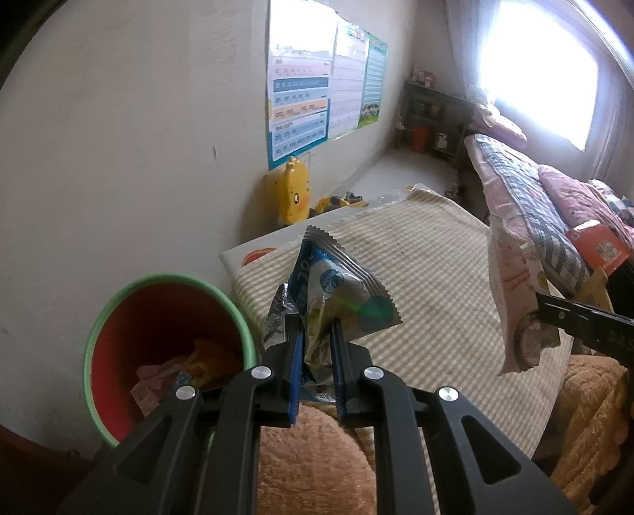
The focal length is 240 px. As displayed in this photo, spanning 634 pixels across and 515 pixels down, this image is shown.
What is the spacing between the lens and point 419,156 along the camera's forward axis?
2023mm

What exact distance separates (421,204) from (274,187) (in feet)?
1.520

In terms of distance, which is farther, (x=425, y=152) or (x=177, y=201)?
(x=425, y=152)

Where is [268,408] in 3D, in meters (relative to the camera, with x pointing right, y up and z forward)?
(-0.015, -0.044, 0.066)

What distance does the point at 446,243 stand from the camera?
0.418m

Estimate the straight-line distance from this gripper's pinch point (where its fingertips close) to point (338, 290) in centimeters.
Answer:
3.1

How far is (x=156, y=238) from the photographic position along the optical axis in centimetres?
42.9

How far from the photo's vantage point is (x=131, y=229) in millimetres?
361

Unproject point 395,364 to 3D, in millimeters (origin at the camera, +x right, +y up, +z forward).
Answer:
(90, -112, 256)

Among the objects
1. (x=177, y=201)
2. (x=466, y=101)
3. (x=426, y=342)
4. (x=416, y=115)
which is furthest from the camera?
(x=416, y=115)

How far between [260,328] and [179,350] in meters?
0.197

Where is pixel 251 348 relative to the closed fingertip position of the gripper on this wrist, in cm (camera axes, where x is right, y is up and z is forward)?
(-6.8, -5.0, 10.6)

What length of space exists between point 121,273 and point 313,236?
458 millimetres

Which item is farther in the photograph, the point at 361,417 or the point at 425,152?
the point at 425,152

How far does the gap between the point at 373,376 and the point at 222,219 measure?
61.1 cm

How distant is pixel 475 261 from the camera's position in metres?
0.389

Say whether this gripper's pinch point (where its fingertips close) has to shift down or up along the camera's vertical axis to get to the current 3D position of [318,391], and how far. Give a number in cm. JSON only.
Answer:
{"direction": "down", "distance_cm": 2.8}

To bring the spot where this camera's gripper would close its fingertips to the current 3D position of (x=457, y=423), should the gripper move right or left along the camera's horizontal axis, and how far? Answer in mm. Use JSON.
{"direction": "right", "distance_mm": 39}

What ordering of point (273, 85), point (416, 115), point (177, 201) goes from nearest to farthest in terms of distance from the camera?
point (177, 201) → point (273, 85) → point (416, 115)

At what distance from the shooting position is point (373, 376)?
0.244ft

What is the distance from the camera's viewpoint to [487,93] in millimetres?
1425

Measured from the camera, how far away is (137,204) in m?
0.354

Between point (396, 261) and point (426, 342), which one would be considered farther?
point (396, 261)

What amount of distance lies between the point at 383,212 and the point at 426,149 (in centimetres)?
215.8

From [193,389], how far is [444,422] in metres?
0.079

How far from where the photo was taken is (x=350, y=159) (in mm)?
1253

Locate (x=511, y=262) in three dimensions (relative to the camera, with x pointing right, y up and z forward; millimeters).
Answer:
(126, 3, 121)
